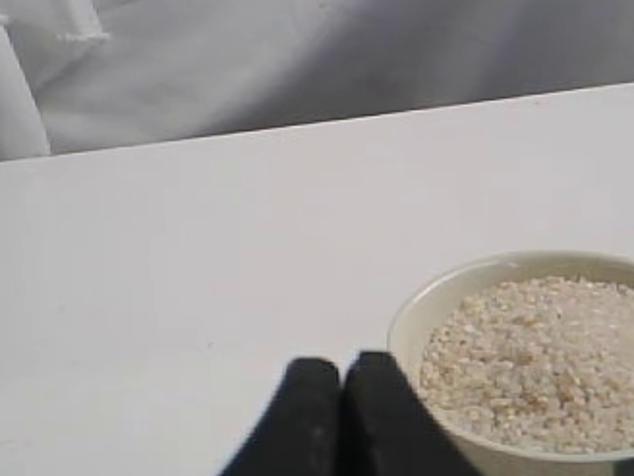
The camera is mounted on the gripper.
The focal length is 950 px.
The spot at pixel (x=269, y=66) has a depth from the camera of eighty-five centimetres.
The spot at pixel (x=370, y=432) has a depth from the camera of ten centimetres.
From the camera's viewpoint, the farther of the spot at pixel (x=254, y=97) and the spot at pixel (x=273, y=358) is the spot at pixel (x=254, y=97).
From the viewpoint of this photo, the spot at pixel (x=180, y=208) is fifty-nine centimetres away.
